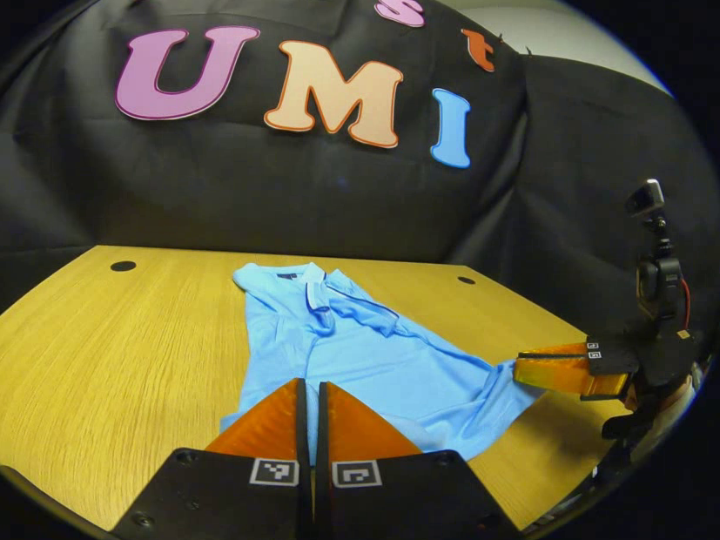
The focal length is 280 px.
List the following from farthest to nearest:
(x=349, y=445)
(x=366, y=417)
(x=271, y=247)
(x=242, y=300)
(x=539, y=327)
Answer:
(x=271, y=247) → (x=539, y=327) → (x=242, y=300) → (x=366, y=417) → (x=349, y=445)

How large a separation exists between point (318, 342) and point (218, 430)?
16.9cm

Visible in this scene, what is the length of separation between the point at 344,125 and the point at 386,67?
23.8cm

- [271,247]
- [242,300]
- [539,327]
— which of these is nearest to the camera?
[242,300]

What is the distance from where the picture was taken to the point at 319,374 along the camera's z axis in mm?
263

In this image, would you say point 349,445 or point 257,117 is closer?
point 349,445

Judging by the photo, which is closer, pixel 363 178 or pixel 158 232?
pixel 158 232

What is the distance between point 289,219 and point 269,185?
0.323ft

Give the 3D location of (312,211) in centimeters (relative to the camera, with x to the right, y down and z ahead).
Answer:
(-10.4, -15.2, 61.5)

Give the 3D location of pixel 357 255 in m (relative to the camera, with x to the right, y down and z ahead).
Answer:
(-0.006, -0.041, 0.708)

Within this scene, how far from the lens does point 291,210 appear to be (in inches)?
23.31

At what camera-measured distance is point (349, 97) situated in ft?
1.757

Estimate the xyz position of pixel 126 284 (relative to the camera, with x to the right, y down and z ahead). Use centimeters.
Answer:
(-36.9, 2.5, 33.1)

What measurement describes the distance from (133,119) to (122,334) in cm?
49.6

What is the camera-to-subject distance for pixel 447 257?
2.710 ft

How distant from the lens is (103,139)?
1.071 ft

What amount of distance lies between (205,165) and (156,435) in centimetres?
54.4

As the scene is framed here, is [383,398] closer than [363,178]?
Yes

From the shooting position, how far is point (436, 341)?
1.157 ft

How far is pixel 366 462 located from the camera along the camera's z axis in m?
0.068

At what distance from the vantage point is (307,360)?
0.910 feet

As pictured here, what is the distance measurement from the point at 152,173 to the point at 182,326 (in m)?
0.392

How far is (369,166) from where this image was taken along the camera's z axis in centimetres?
62.7
